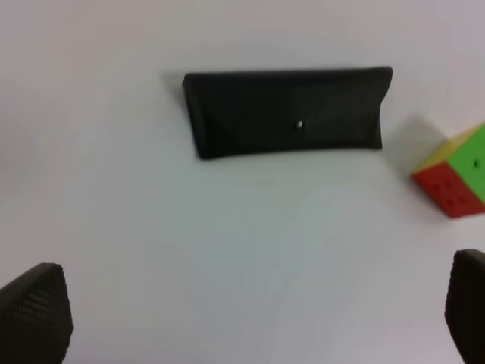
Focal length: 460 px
How far away does the cube @ 455,176 sit from the point where this was shot? Round it. Tell me briefly. Answer: About 35 centimeters.
Tell me the width of the case @ 286,111 in the real world. Round it. Tell me briefly. Answer: About 6 centimeters, judging by the image.
Can u tell how long the case @ 286,111 is
Round it. Tell me briefly. Answer: 16 centimeters end to end.
Estimate how far the cube @ 455,176 lies from the case @ 286,111 in the physical scene. Round it. Tell me briefly. Answer: roughly 14 centimeters
